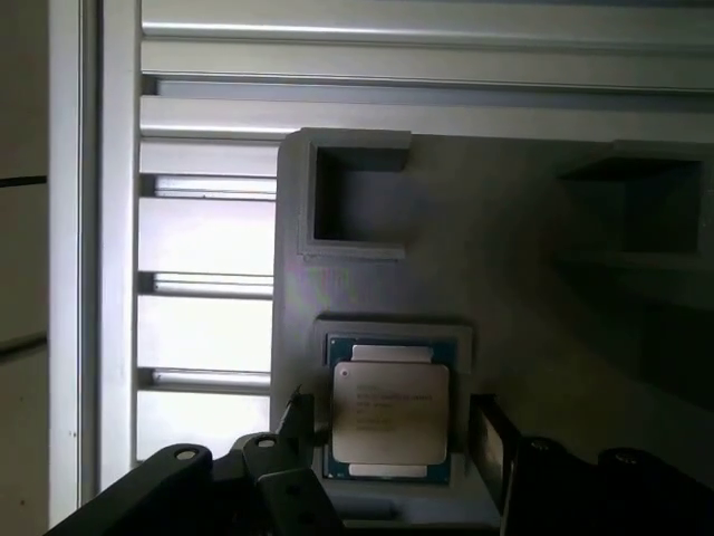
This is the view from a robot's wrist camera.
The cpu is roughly 0.043 m across.
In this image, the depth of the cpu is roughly 0.159 m.
